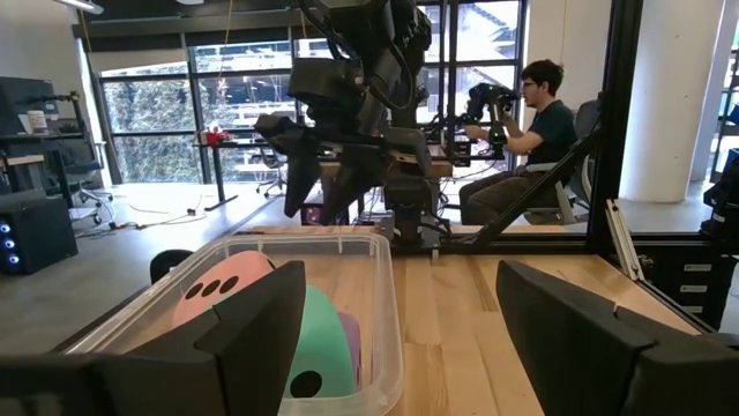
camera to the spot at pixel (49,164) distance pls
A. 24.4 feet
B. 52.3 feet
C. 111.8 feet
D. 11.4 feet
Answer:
D. 11.4 feet
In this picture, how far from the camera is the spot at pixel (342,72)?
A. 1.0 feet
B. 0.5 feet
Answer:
A. 1.0 feet
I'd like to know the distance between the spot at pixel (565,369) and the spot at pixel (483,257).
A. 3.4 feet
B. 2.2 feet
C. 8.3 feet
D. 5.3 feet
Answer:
B. 2.2 feet
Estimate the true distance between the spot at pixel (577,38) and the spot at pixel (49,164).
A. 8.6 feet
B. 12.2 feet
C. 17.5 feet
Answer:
C. 17.5 feet
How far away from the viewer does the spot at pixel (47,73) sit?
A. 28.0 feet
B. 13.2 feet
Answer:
B. 13.2 feet
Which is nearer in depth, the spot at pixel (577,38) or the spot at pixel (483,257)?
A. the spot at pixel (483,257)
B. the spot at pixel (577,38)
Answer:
A. the spot at pixel (483,257)
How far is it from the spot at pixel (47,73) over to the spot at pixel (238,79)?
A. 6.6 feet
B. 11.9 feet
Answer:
A. 6.6 feet
